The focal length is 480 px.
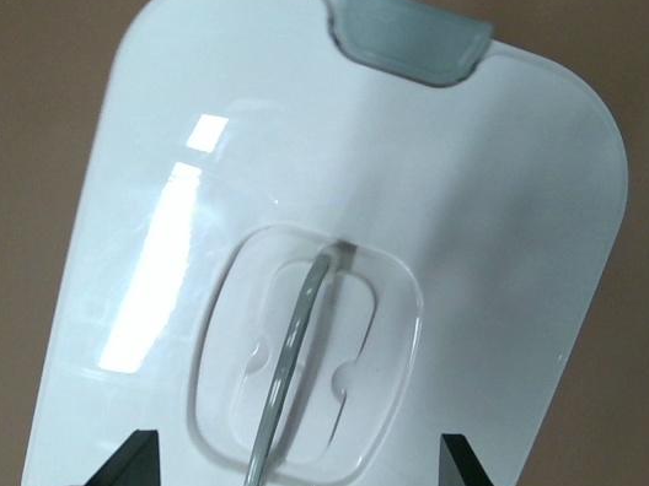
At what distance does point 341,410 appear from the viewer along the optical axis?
0.243 m

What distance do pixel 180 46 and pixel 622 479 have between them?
0.407m

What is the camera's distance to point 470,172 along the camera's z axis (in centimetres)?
22.6

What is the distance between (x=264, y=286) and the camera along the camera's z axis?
0.770 ft

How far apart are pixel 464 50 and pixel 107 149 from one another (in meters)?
0.172

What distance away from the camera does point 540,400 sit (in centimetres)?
24.3

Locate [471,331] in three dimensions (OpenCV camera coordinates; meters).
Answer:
(0.074, 0.045, 0.237)

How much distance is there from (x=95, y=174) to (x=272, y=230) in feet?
0.293

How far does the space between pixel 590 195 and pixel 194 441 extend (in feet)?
0.766

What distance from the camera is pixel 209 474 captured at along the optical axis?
0.810 ft

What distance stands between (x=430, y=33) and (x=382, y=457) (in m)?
0.210

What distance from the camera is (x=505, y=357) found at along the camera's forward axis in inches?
9.38

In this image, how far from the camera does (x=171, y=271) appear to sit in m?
0.235

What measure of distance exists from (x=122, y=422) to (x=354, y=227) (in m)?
0.159

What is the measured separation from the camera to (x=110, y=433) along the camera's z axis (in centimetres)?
24.7

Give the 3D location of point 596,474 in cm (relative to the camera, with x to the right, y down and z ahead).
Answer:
(19.8, 16.8, 33.3)

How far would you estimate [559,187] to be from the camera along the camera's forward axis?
0.226 meters

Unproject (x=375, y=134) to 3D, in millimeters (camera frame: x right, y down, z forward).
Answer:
(24, -51, 225)
